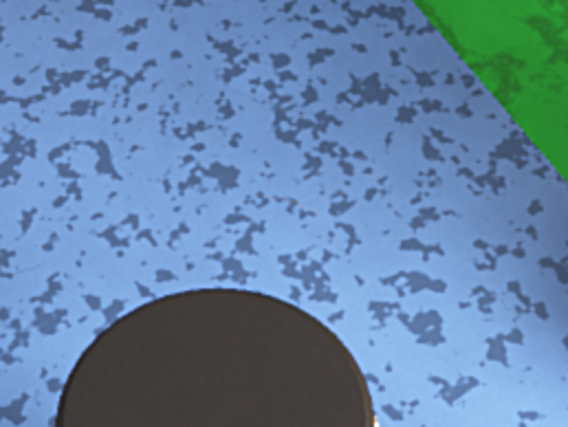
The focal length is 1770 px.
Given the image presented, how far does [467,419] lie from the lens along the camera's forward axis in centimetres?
52.6

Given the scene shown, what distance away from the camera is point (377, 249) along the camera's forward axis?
0.560 metres

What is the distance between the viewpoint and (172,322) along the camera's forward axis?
1.256ft

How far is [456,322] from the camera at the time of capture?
0.545 m

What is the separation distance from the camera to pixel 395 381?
20.97 inches

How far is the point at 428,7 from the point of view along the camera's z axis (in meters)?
0.619
